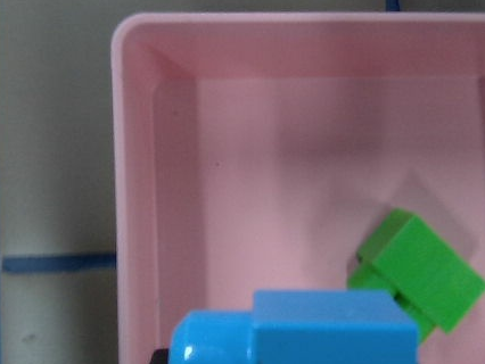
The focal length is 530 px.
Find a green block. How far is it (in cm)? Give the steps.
Location: (405, 261)
Endpoints: (368, 238), (460, 319)
Apparent span = sqrt((460 - 368)^2 + (319 - 238)^2) = 123 px
Real span ≈ 6.8 cm
Distance = focal length * real span / apparent span = 530 * 6.8 / 123 = 29.3 cm
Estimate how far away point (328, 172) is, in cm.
32.8
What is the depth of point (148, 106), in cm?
30.9
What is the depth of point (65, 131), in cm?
31.3
